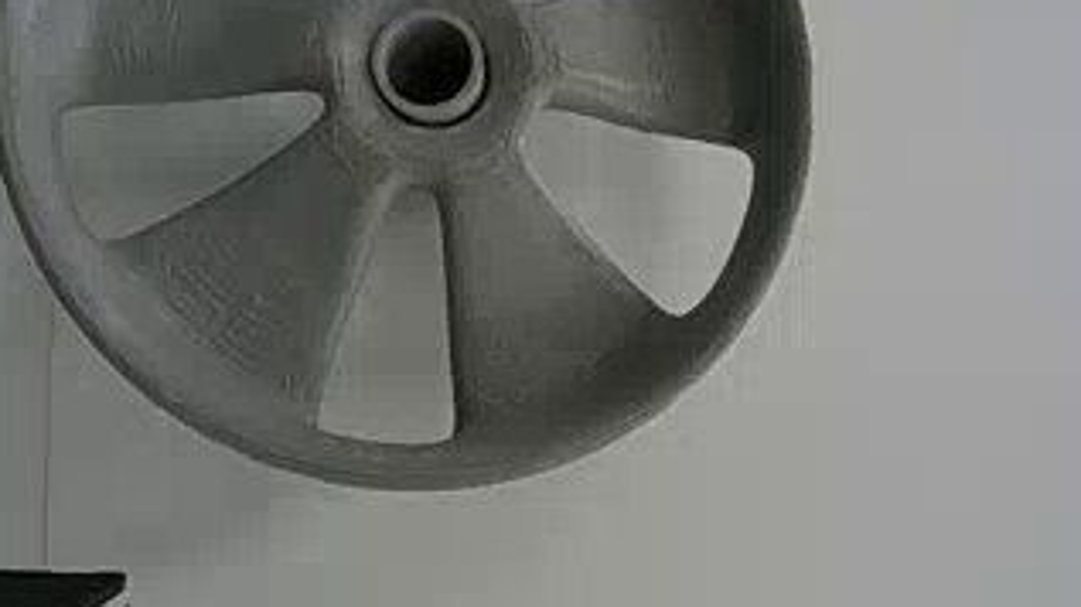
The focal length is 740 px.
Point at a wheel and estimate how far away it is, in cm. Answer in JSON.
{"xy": [663, 52], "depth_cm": 28.8}
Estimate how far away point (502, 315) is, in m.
0.269
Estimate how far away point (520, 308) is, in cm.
26.9
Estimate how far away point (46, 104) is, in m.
0.246
